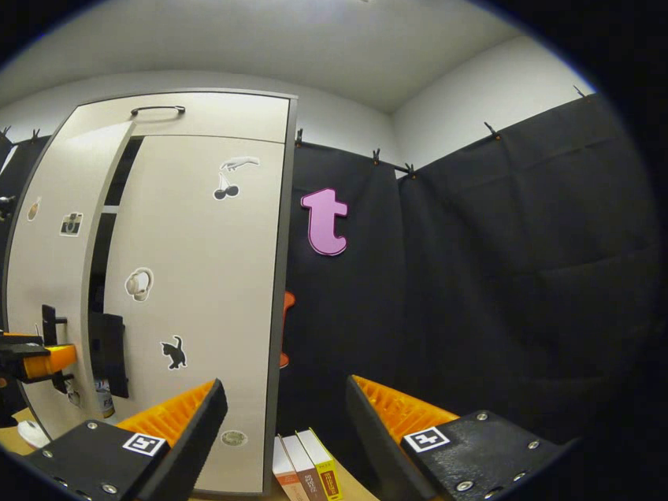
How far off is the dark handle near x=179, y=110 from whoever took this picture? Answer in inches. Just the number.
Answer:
13
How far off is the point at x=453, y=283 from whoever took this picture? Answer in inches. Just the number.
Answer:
40
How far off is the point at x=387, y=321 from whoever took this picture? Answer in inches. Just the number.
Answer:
44
